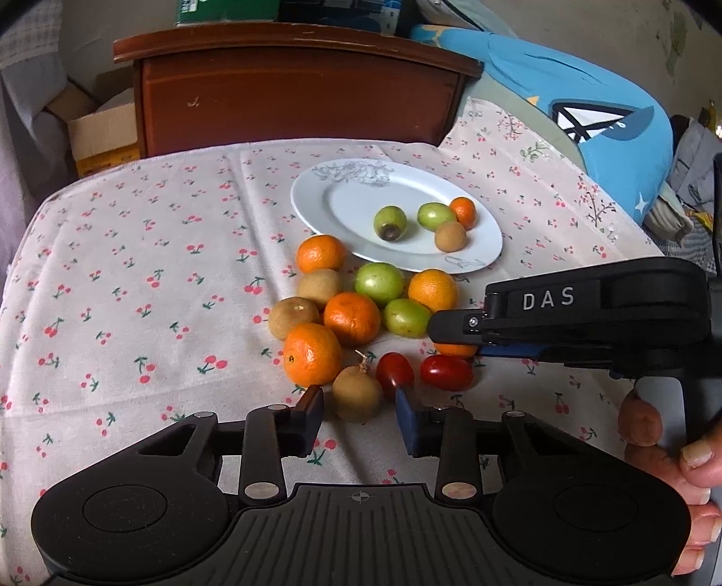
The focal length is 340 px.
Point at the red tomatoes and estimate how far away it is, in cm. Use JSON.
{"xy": [446, 372], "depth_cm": 17.8}
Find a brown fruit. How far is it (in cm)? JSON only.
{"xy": [356, 392], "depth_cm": 14.7}
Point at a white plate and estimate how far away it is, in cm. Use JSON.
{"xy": [325, 203], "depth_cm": 29.3}
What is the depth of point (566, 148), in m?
0.31
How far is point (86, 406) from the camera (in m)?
0.13
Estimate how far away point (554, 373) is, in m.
0.21
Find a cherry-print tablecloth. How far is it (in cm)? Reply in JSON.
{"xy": [136, 271], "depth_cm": 20.8}
